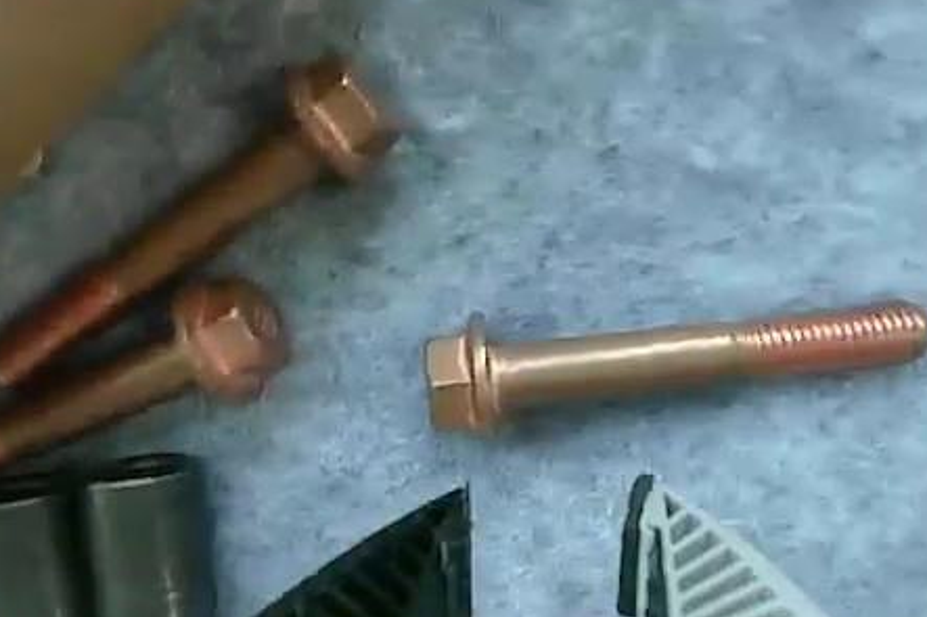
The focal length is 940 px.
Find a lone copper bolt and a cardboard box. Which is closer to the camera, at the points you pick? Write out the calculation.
Lone copper bolt: pixel (674, 358), depth: about 13.6 cm
Cardboard box: pixel (19, 19), depth: about 11.1 cm
Depths: 11.1 < 13.6
Closer to the camera: cardboard box
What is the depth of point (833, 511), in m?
0.148
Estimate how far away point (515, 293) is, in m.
0.144
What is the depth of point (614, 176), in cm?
14.0
